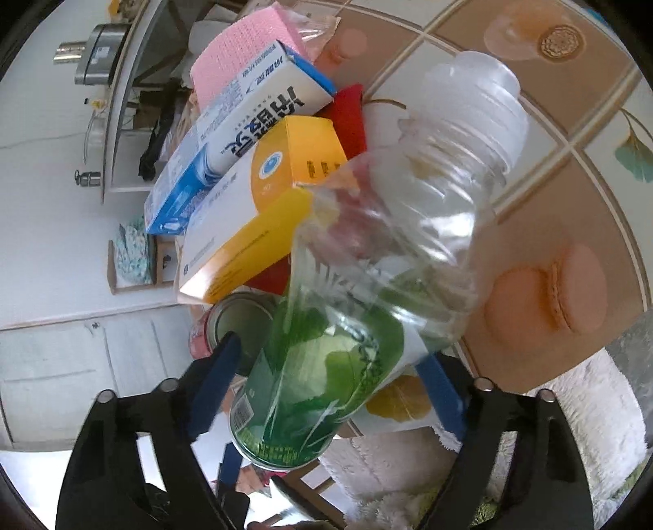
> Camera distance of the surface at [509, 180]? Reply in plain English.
The depth of the surface at [509, 180] is 79 mm.
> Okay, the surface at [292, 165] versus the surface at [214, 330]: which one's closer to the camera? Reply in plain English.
Measured from the camera, the closer of the surface at [292, 165] and the surface at [214, 330] is the surface at [292, 165].
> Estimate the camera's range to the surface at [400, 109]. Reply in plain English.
The distance between the lens and the surface at [400, 109] is 110 mm.
